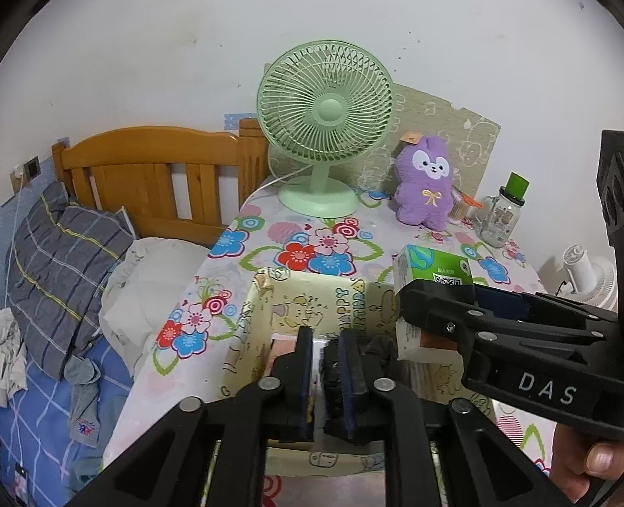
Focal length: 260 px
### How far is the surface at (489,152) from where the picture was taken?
Roughly 514 mm.

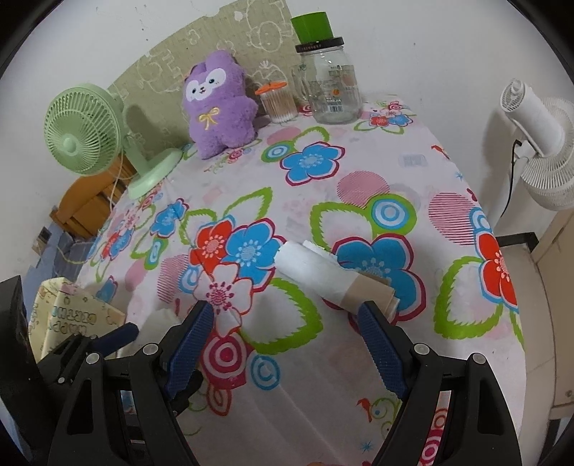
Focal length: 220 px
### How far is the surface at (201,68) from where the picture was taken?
Roughly 310 mm.

